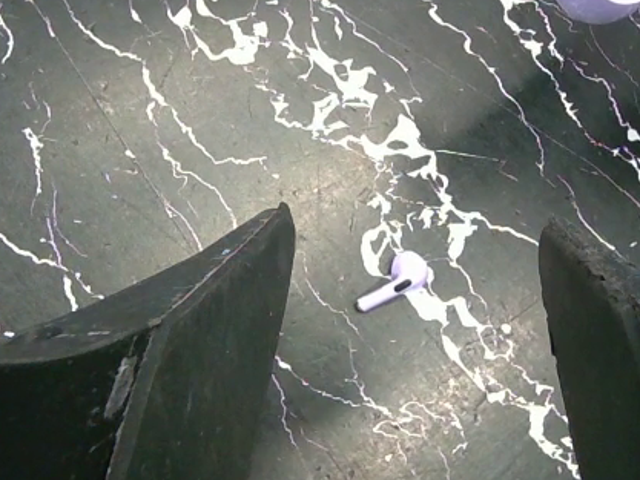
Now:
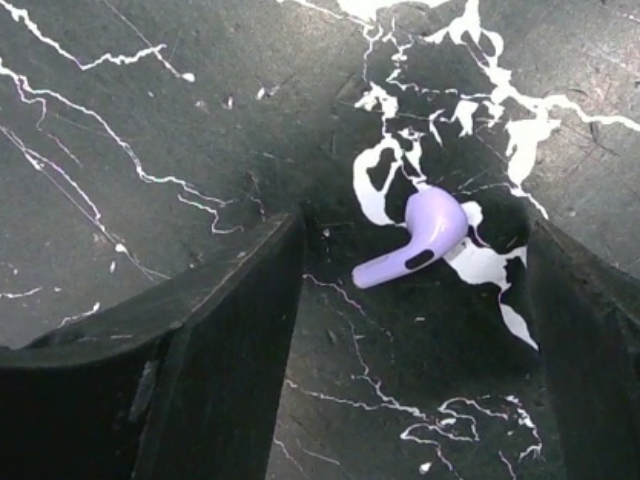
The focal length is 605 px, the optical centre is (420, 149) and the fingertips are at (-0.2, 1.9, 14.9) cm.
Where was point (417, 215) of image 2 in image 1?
[400, 264]
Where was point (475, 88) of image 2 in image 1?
[432, 203]
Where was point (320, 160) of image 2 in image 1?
[344, 233]
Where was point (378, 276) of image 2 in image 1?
[373, 301]
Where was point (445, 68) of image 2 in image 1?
[417, 190]
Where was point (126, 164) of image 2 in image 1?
[227, 221]
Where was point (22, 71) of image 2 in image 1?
[178, 159]
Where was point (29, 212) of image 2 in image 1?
[157, 243]
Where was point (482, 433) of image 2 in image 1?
[428, 431]
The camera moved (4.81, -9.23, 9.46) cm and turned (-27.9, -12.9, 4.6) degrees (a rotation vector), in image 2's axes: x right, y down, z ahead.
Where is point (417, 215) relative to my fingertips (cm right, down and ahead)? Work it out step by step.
Match in image 1: (400, 264)
Lens distortion: small
With the camera's turn undone = (400, 264) rotated by (27.9, 12.9, -4.6) degrees = (539, -44)
Disparity in y = -44 - 215 = -259 px
Pixels from centre = -44 - 149 = -193 px
Depth = (focal length * move down - pixels from centre * move ahead) / disparity = (605 * (-9.23) - (-193) * 9.46) / (-259) = (-5584.15 - (-1825.78)) / (-259) = -3758.37 / (-259) = 14.5 cm
Right of the camera = (x - centre x) * depth / focal length = (417 - 420) * 14.5 / 605 = -0.1 cm
Down from the camera = (y - centre y) * depth / focal length = (215 - 149) * 14.5 / 605 = 1.6 cm
From the fingertips = (right, down, depth) - fingertips = (-0.1, 1.6, 14.5) - (-0.2, 1.9, 14.9) = (0.1, -0.3, -0.4) cm
Between the fingers? yes
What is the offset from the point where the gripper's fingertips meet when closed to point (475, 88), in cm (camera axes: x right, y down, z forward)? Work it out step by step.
Match in image 1: (432, 203)
Lens distortion: small
With the camera's turn undone = (432, 203) rotated by (27.9, 12.9, -4.6) degrees = (573, -117)
Disparity in y = -117 - 88 = -205 px
Pixels from centre = -117 - 149 = -266 px
Depth = (focal length * move down - pixels from centre * move ahead) / disparity = (605 * (-9.23) - (-266) * 9.46) / (-205) = (-5584.15 - (-2516.36)) / (-205) = -3067.79 / (-205) = 15.0 cm
Right of the camera = (x - centre x) * depth / focal length = (475 - 420) * 15.0 / 605 = 1.4 cm
Down from the camera = (y - centre y) * depth / focal length = (88 - 149) * 15.0 / 605 = -1.5 cm
From the fingertips = (right, down, depth) - fingertips = (1.4, -1.5, 15.0) - (-0.2, 1.9, 14.9) = (1.6, -3.4, 0.1) cm
Between the fingers? no
